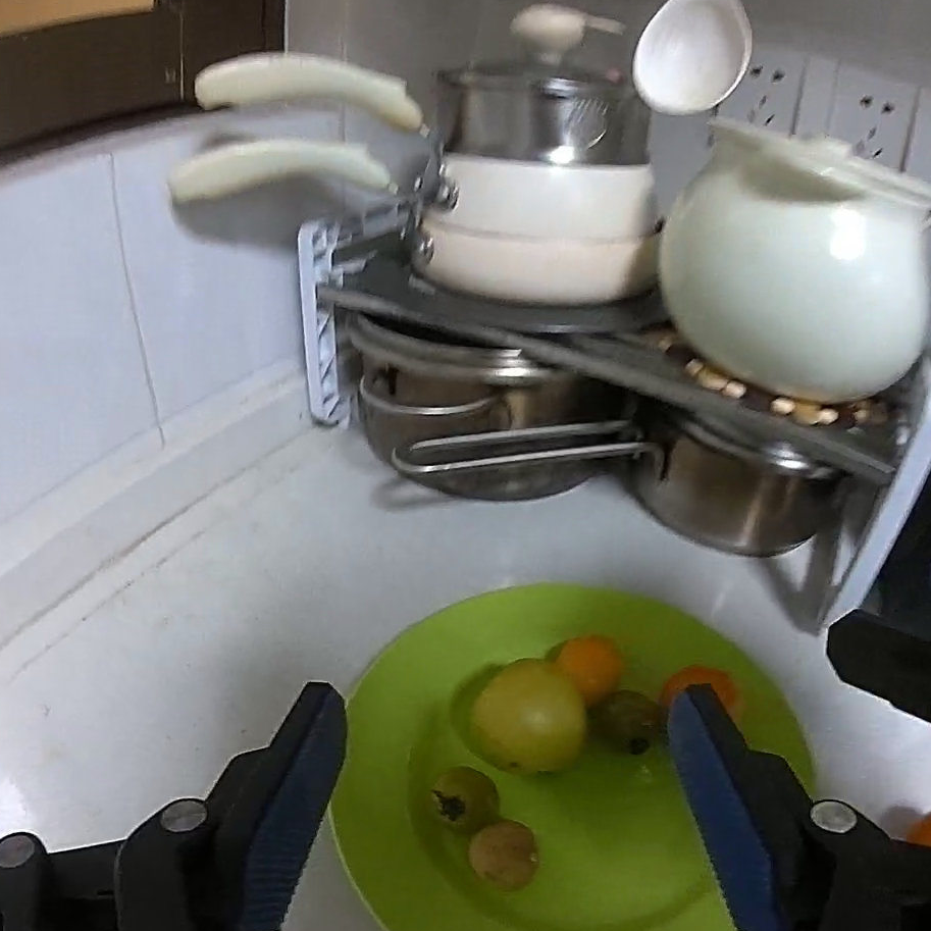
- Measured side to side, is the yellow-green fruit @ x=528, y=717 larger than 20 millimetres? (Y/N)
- Y
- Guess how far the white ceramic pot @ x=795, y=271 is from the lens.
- 240 millimetres
